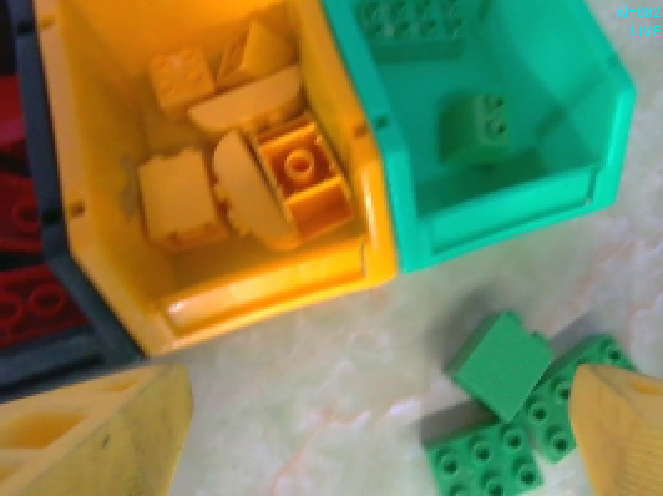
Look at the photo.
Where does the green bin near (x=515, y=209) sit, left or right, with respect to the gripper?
Right.

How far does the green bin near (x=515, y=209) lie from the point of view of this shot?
22.5 cm.

